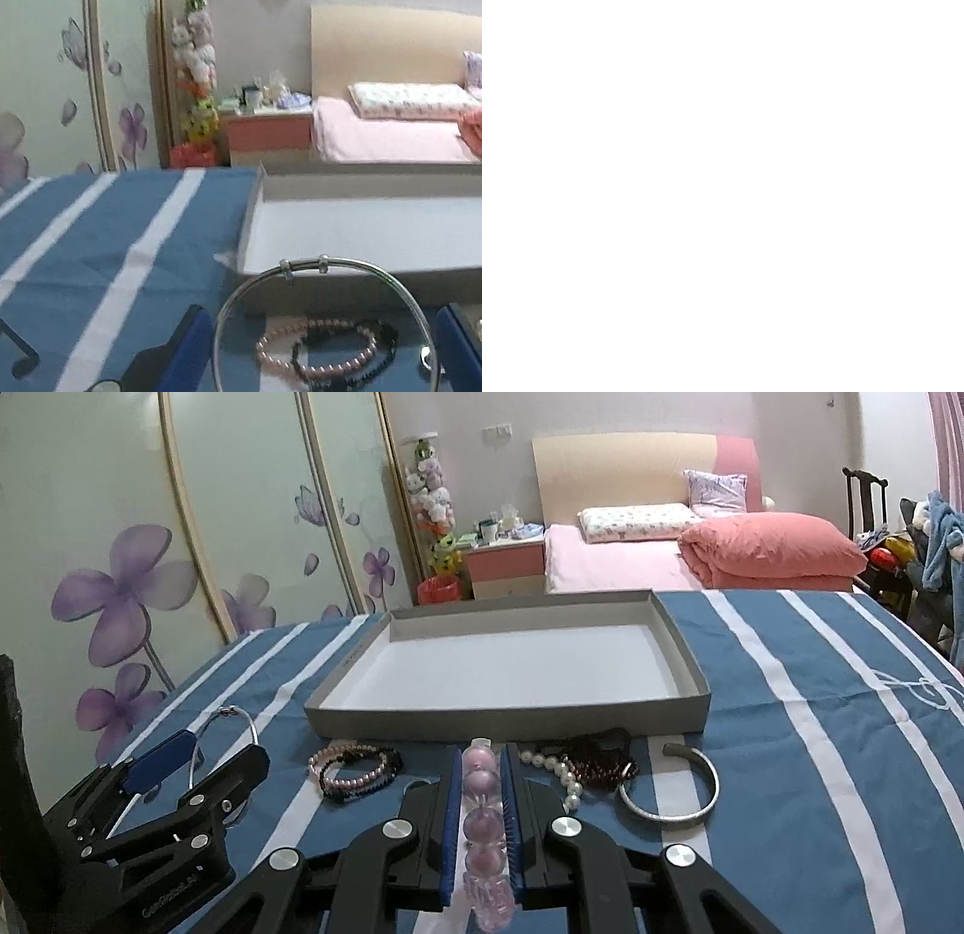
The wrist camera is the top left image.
Q: Compute the depth of the grey tray at (430, 273) in camera coordinates. Report lengths in mm. Digits only.
A: 224
Q: Would pixel (436, 1) be farther from the viewpoint than pixel (459, 382)? Reply YES or NO.
A: YES
Q: which one closer to camera, pixel (85, 387) or pixel (204, 259)?
A: pixel (85, 387)
Q: Which of pixel (186, 48) or pixel (70, 105) is the shorter distance from the camera?
A: pixel (70, 105)
Q: Report the depth value at pixel (264, 100). Report lengths in mm. Digits only.
A: 2118
